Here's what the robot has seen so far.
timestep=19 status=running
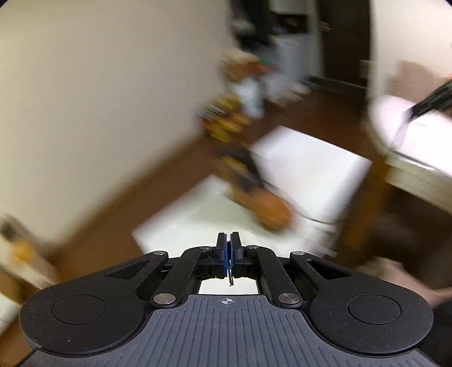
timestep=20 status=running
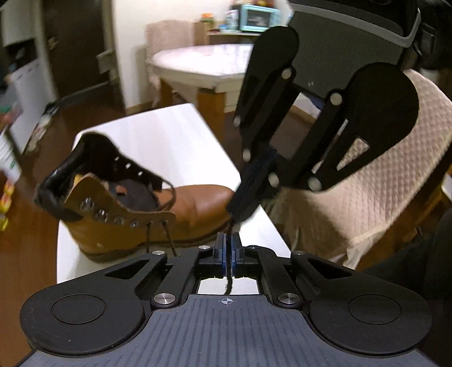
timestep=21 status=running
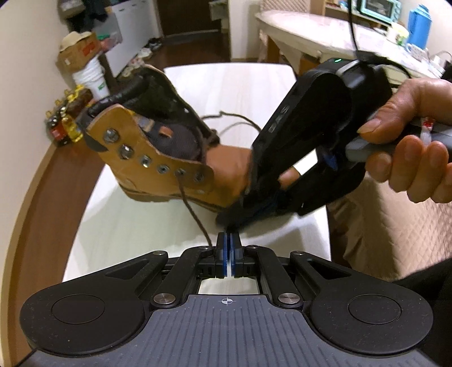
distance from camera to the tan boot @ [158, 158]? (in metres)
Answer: 0.20 m.
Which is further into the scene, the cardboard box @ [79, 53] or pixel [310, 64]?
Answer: The cardboard box @ [79, 53].
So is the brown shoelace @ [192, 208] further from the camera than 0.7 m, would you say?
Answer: Nope.
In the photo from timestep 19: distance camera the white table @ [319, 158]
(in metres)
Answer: 0.67 m.
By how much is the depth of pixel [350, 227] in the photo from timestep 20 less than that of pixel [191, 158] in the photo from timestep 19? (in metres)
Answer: 1.46 m.
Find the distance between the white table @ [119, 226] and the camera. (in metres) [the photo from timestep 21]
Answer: 0.28 m.
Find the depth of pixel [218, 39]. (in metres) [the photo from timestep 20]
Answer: 1.77 m.
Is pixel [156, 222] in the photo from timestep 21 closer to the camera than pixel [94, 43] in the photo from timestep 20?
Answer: Yep.
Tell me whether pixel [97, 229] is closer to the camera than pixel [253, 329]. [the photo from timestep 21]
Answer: Nope.
